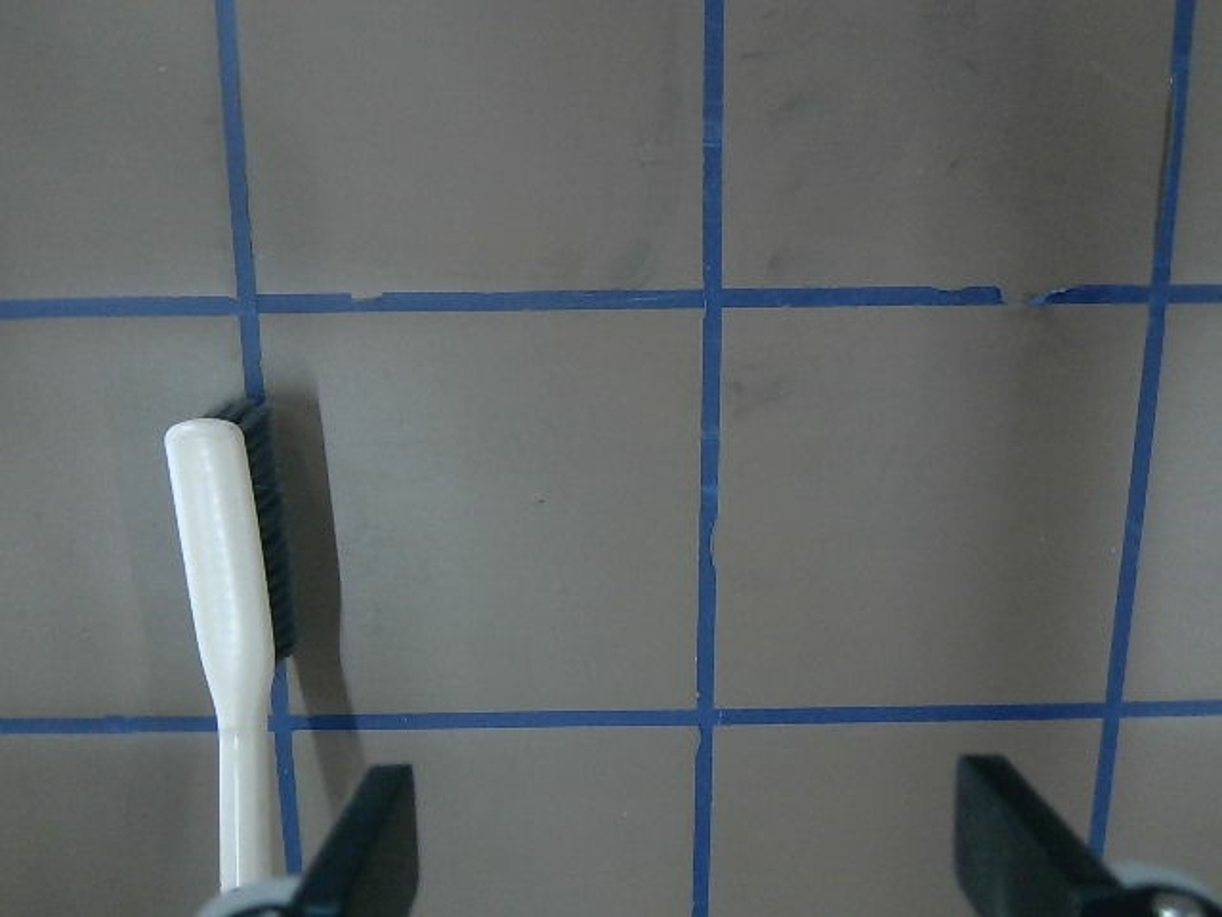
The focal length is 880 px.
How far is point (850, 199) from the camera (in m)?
0.453
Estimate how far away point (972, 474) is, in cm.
48.3
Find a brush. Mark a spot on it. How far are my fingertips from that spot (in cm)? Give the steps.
Where the fingertips would meet: pixel (682, 784), depth ≈ 16.0 cm
Brush: pixel (222, 463), depth ≈ 42.2 cm
Forward = object depth - fingertip depth = 42.2 - 16.0 = 26.2 cm
Right of the fingertips ≈ -20.2 cm
Down from the fingertips ≈ -5.5 cm
Straight-line distance = sqrt(forward^2 + right^2 + down^2) = sqrt(26.2^2 + (-20.2)^2 + (-5.5)^2) = 33.5 cm
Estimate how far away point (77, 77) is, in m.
0.434
